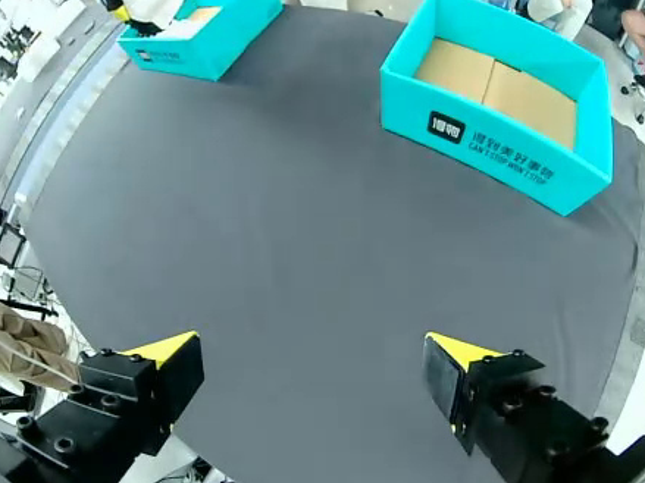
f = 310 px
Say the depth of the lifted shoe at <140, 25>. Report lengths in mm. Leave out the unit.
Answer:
385
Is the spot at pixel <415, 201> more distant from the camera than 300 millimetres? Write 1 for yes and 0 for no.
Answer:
1
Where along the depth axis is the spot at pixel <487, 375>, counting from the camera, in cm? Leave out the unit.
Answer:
7.8
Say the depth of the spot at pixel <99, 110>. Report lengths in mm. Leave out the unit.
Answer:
704
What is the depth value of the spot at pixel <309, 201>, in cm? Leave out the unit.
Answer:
49.5
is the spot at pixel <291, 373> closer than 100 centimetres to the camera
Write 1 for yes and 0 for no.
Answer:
1
